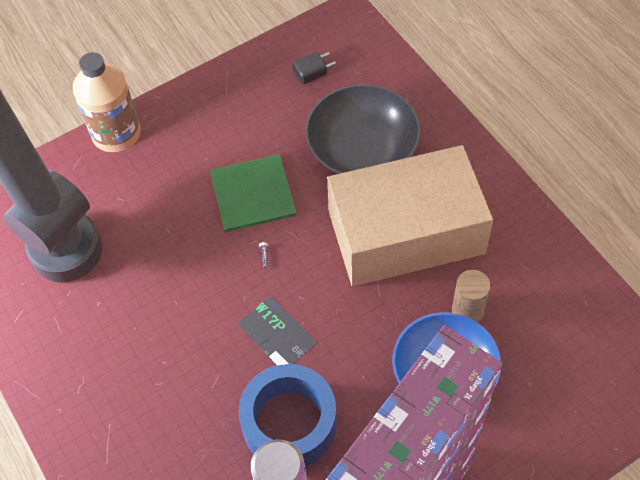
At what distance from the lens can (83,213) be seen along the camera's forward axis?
1.194m

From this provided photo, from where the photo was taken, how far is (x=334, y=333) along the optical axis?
120.1cm

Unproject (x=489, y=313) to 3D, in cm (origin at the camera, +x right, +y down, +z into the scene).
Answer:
(20.5, 8.9, 120.8)

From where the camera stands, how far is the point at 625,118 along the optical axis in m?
2.093

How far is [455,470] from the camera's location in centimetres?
100.8

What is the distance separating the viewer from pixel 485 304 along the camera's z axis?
3.853ft

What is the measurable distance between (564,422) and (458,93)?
3.711ft

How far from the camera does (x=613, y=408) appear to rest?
1143 mm

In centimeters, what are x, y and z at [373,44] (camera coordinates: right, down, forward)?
(7.6, -27.8, 142.4)

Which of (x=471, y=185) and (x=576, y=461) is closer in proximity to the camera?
(x=576, y=461)

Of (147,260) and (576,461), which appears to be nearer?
(576,461)

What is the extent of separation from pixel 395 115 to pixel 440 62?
2.927 ft

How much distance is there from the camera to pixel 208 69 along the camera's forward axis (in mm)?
1411

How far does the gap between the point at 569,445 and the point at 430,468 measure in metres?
0.348

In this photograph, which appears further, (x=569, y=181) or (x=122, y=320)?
(x=569, y=181)

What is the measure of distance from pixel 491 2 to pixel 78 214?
1.375 meters

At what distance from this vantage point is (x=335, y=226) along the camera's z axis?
125.2 centimetres
